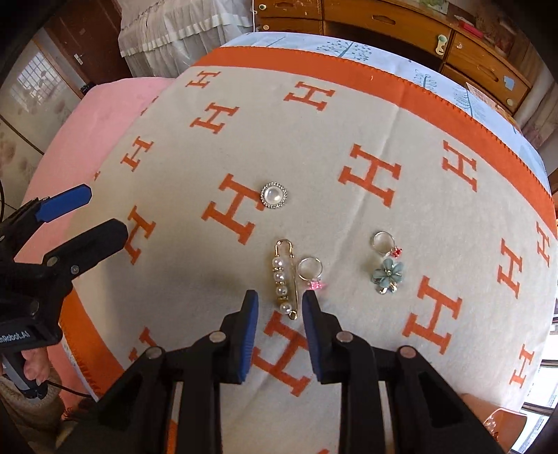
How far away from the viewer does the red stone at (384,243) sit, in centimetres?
13.7 cm
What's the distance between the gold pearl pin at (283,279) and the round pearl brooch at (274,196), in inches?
2.5 in
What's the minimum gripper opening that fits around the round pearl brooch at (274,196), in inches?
0.8 in
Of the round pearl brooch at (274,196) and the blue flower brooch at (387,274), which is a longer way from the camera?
the round pearl brooch
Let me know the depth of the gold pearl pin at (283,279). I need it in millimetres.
139 mm
